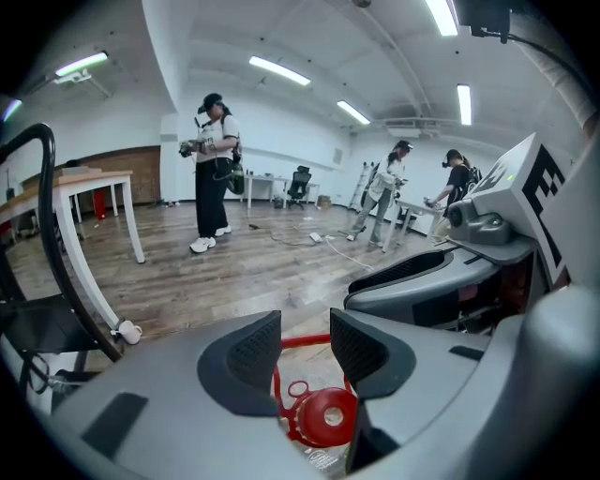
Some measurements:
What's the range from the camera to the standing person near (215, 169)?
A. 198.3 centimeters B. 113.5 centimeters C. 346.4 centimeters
B
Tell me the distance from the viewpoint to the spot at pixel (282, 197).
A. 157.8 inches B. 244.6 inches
A
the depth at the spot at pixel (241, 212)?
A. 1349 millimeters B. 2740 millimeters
B
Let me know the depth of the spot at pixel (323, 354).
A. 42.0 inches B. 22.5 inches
B
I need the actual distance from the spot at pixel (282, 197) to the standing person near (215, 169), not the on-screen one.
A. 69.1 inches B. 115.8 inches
B
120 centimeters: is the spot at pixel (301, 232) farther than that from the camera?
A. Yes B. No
A
